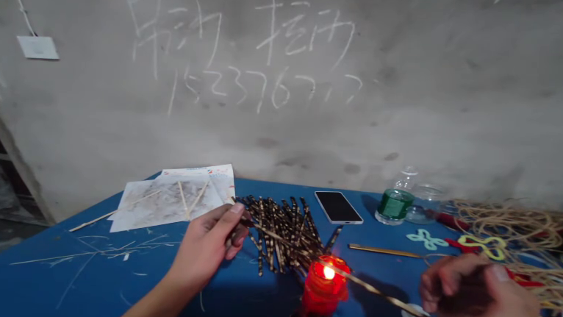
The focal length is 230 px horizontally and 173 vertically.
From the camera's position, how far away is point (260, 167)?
762 millimetres

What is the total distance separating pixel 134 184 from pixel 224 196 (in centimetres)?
28.1

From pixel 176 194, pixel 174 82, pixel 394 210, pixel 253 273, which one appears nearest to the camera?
pixel 253 273

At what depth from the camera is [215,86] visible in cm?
65.5

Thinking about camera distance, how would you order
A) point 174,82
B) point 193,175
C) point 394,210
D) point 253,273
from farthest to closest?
point 193,175
point 174,82
point 394,210
point 253,273

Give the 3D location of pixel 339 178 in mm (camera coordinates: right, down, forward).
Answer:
(182, 85, 740)

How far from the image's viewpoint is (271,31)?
0.576m

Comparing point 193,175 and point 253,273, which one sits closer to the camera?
point 253,273

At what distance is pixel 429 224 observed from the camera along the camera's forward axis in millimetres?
545

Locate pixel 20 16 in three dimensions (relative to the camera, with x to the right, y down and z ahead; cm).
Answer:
(-71.3, -51.3, 61.8)

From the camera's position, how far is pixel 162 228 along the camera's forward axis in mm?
454

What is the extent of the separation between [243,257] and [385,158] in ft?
1.745

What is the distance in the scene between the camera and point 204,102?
68.6cm

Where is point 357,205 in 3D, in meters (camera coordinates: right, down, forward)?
(0.198, 0.167, 0.611)

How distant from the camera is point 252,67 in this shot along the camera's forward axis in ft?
2.040

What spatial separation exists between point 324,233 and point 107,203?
0.518 metres

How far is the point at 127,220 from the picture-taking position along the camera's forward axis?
46.6 centimetres

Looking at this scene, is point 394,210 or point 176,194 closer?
point 394,210

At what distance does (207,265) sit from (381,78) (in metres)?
0.636

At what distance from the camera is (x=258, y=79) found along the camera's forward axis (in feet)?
2.072

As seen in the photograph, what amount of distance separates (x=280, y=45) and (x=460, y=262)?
642 mm

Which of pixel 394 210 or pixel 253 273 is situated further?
pixel 394 210

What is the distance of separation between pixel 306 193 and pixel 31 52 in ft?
3.239
